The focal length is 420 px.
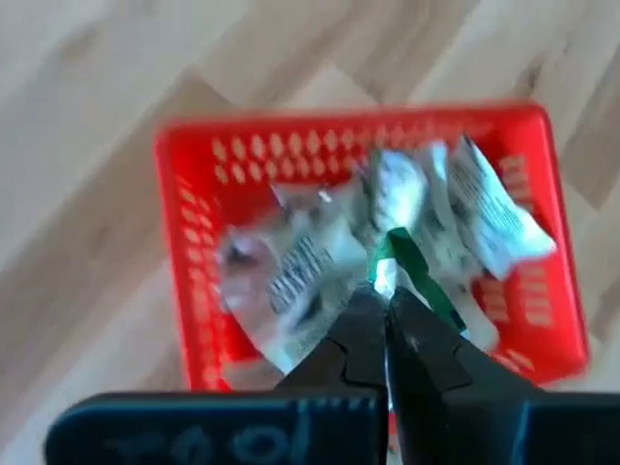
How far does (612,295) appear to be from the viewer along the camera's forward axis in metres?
0.229

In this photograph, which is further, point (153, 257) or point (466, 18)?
point (466, 18)

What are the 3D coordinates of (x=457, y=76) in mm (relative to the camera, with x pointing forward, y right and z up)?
(219, 80, 84)

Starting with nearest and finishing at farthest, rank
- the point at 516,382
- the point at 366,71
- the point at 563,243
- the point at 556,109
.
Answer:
the point at 516,382, the point at 563,243, the point at 366,71, the point at 556,109

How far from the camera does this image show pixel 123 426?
0.037m

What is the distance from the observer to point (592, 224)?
23.0 centimetres

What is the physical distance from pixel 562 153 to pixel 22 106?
10.49 inches

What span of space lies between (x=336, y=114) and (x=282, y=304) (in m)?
0.073

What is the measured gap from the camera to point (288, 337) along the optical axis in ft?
0.494

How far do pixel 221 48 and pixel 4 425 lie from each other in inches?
6.98

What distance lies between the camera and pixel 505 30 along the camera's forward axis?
228 mm

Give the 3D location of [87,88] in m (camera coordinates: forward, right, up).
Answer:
(0.184, -0.093, 0.060)

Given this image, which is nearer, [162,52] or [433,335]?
[433,335]

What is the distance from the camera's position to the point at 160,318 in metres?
0.182

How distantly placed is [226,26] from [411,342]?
0.582ft

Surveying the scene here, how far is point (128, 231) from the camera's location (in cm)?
18.3

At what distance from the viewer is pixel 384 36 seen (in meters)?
0.212

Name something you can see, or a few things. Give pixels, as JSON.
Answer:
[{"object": "green-and-white sachet", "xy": [401, 258]}]
